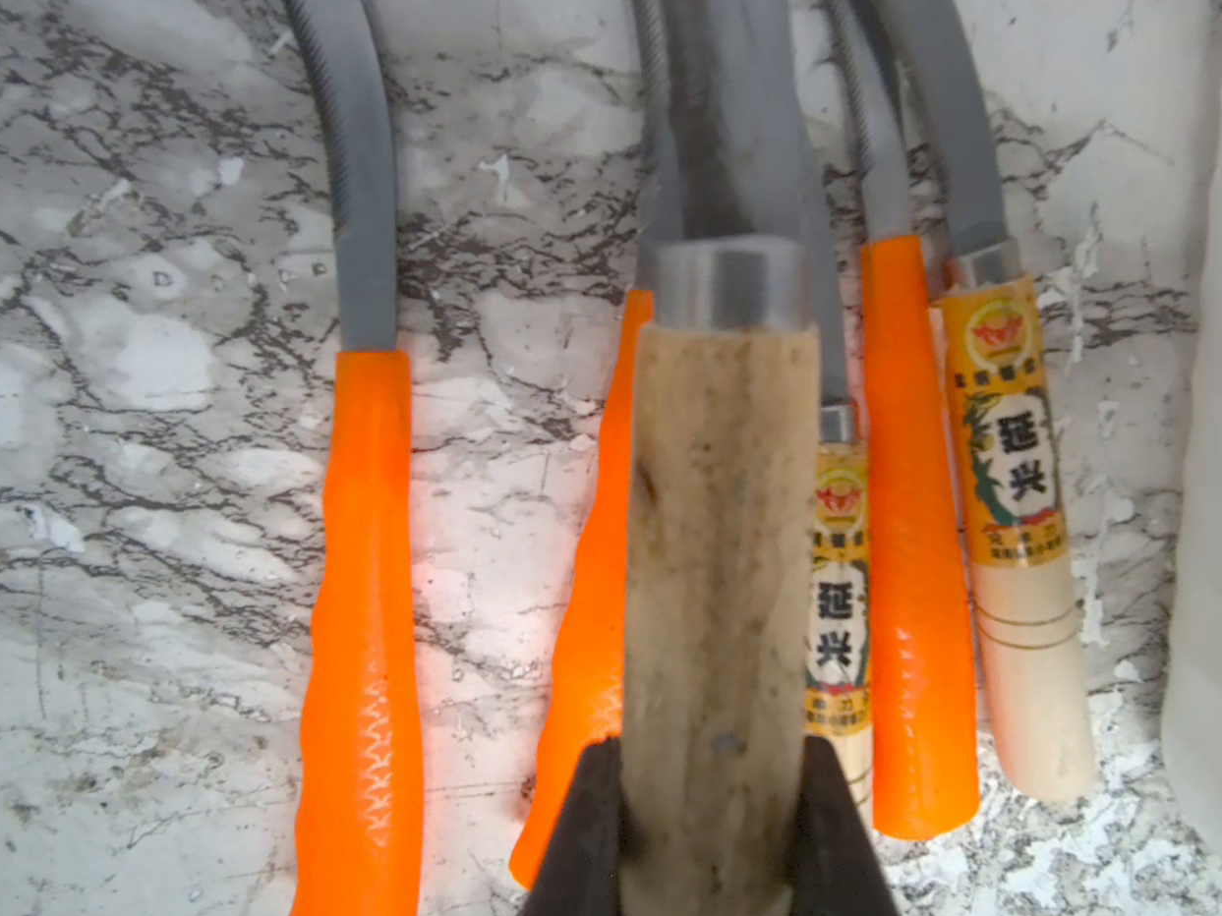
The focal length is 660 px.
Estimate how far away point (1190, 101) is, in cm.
16.5
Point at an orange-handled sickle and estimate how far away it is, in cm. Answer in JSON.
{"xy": [589, 648], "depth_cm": 16.0}
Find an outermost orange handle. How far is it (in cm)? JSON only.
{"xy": [917, 602], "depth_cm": 16.5}
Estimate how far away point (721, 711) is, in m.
0.070
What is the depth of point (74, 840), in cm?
16.9
